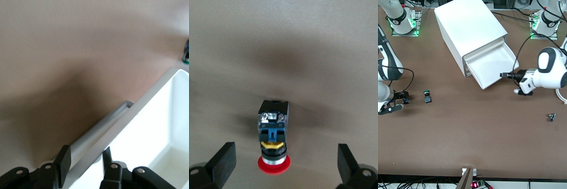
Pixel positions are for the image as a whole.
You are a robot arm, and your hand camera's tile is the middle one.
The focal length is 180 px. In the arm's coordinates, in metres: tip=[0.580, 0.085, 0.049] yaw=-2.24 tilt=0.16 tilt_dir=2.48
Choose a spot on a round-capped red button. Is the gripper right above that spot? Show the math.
Round-capped red button: pixel (273, 141)
Where the gripper would land: (290, 126)
Gap right in the picture ≈ -0.017 m
Gap up in the picture ≈ -0.004 m
Picture right, in the arm's axes = (cos(yaw), sin(yaw)) = (cos(-2.24), sin(-2.24)) = (-0.620, -0.784)
Picture up, in the arm's axes = (-sin(yaw), cos(yaw)) = (0.784, -0.620)
Move = gap right × picture right + gap up × picture up = -0.017 × (-0.620, -0.784) + (-0.004) × (0.784, -0.620) = (0.007, 0.016) m
Goal = tip + move = (0.580, 0.085) + (0.007, 0.016) = (0.587, 0.101) m
Length of the move = √(0.007² + 0.016²) = 0.017 m
Lined up (within 0.02 m)? 0.017 < 0.02, so yes
